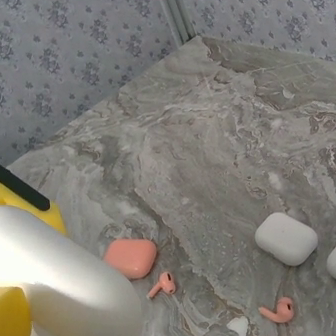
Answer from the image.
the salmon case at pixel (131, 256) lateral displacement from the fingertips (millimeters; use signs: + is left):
93
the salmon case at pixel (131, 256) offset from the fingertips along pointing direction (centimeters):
26.1
